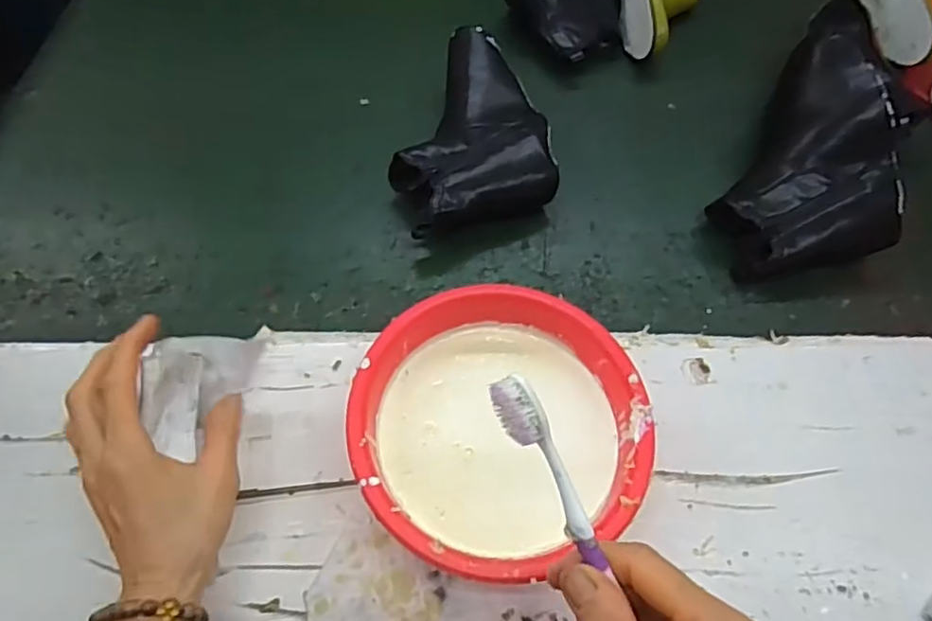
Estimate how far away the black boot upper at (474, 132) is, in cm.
67.3
